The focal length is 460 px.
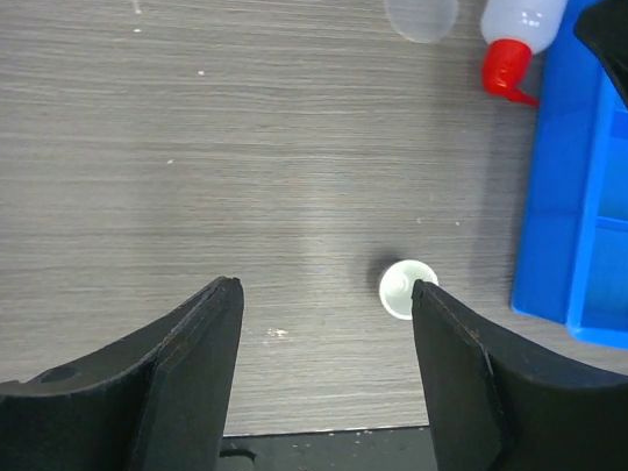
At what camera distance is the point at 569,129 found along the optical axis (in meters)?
0.34

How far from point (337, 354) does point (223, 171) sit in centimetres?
17.3

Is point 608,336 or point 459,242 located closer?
point 608,336

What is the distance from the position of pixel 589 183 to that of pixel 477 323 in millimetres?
261

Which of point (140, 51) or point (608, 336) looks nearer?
point (608, 336)

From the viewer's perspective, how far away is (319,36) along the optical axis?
368mm

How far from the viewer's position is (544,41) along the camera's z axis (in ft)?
1.13

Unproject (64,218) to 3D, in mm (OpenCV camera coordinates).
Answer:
(-186, -13, 348)

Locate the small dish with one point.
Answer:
[405, 288]

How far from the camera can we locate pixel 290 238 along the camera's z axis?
368mm

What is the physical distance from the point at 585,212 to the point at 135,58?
0.35 m

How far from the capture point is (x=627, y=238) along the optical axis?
0.40 m

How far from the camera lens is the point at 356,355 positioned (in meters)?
0.38

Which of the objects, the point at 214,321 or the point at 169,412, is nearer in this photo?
the point at 169,412

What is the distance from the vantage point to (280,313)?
0.37m

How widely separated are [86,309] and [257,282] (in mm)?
129

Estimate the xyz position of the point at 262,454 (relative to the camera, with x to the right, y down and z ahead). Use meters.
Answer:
(-0.042, 0.176, 0.368)

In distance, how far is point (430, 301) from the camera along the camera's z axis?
0.13 m
